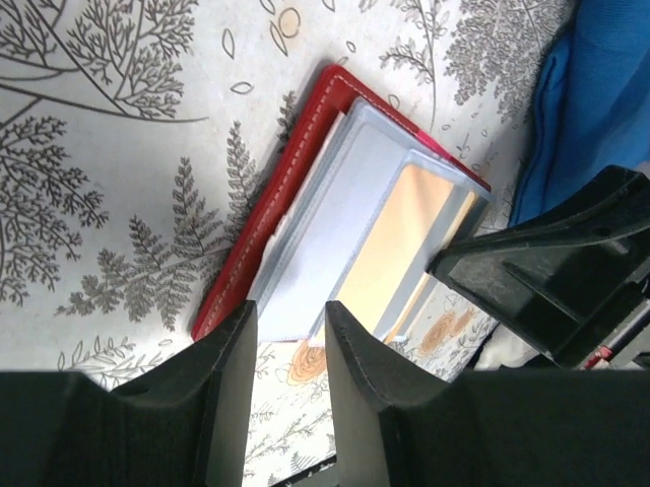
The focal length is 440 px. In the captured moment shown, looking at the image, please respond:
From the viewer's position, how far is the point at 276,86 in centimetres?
12.5

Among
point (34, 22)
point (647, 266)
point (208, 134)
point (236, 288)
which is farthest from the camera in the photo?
point (647, 266)

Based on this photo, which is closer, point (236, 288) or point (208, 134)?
point (208, 134)

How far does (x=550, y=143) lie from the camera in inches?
10.06

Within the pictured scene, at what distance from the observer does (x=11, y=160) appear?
8.8 cm

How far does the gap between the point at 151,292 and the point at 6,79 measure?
0.07m

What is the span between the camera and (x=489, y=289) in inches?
8.65

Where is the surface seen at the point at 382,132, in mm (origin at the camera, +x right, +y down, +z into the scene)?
(19, -38, 150)

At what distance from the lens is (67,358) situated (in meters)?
0.12

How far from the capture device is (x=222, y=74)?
11.1 centimetres

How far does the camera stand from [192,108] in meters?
0.11

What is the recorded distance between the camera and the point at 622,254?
213mm

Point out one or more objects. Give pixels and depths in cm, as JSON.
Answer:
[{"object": "pale blue-white card", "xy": [313, 274], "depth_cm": 16.7}, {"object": "tan-yellow card", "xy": [394, 233], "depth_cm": 18.5}]

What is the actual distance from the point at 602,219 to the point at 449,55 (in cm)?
11.4

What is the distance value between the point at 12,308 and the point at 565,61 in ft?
0.83

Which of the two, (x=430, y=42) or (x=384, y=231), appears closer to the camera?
(x=430, y=42)

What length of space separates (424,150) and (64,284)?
134mm

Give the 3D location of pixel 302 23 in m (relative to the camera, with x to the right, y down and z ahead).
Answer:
(-0.007, -0.060, 0.120)
